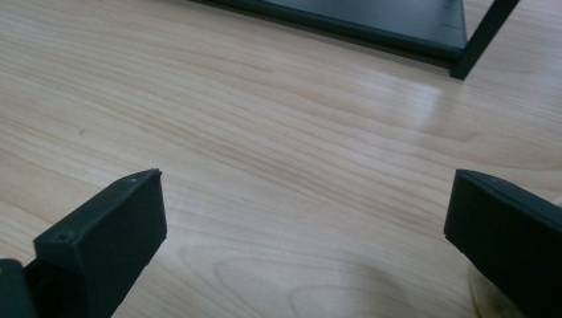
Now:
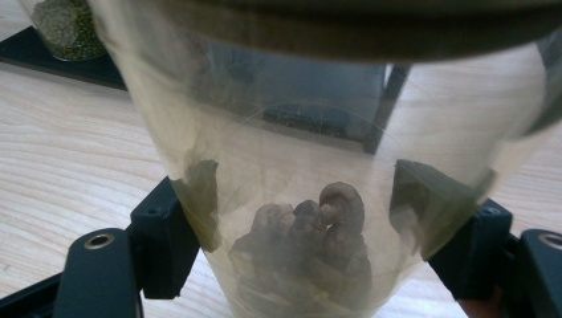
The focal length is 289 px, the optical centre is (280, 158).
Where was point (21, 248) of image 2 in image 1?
[95, 118]
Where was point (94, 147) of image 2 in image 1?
[161, 42]
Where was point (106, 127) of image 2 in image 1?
[172, 27]
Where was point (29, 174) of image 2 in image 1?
[94, 57]
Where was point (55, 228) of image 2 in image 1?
[128, 105]
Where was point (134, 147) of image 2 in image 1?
[205, 46]
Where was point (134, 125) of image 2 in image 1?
[201, 28]
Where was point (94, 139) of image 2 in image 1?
[160, 35]
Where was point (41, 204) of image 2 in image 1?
[111, 83]
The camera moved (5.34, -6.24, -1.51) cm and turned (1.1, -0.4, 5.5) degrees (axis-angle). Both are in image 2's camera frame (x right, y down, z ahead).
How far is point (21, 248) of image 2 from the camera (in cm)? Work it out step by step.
Match in image 1: (95, 118)
Lens distortion: small
Corrected for the turn = (95, 118) rotated by (-1.1, 0.4, -5.5) degrees = (95, 141)
Disparity in y = 141 - 248 = -107 px
Pixels from centre = 141 - 158 = -17 px
Depth = (focal length * move down - pixels from centre * move ahead) / disparity = (289 * (-6.24) - (-17) * (-1.51)) / (-107) = (-1803.36 - 25.67) / (-107) = -1829.03 / (-107) = 17.1 cm
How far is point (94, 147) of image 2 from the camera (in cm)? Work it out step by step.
Match in image 1: (161, 42)
Lens distortion: small
Corrected for the turn = (161, 42) rotated by (-1.1, 0.4, -5.5) degrees = (154, 60)
Disparity in y = 60 - 147 = -87 px
Pixels from centre = 60 - 158 = -98 px
Depth = (focal length * move down - pixels from centre * move ahead) / disparity = (289 * (-6.24) - (-98) * (-1.51)) / (-87) = (-1803.36 - 147.98) / (-87) = -1951.34 / (-87) = 22.4 cm
